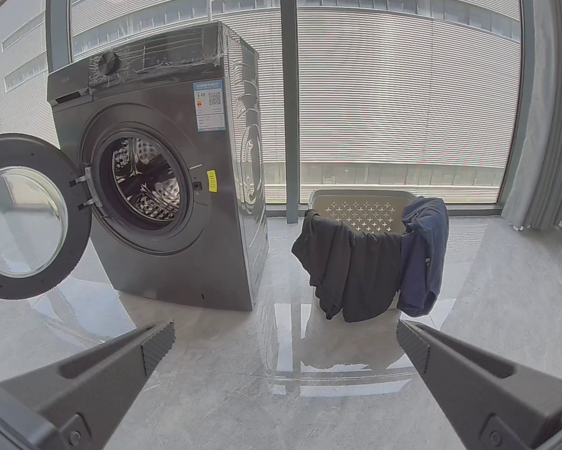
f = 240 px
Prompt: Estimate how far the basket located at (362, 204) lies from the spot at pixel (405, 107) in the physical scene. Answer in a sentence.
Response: The spot at pixel (405, 107) and the basket located at (362, 204) are 734 millimetres apart.

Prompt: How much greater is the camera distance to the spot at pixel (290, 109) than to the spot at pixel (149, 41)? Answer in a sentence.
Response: The additional distance from the camera to the spot at pixel (290, 109), beyond the spot at pixel (149, 41), is 636 millimetres.

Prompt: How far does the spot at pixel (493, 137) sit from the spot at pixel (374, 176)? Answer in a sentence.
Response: The straight-line distance between the spot at pixel (374, 176) and the spot at pixel (493, 137) is 853 millimetres.

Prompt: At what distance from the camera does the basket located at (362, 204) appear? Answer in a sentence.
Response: The scene depth at the basket located at (362, 204) is 842 millimetres.

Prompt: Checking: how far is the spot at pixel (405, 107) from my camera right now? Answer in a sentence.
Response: The spot at pixel (405, 107) is at a depth of 1115 millimetres.

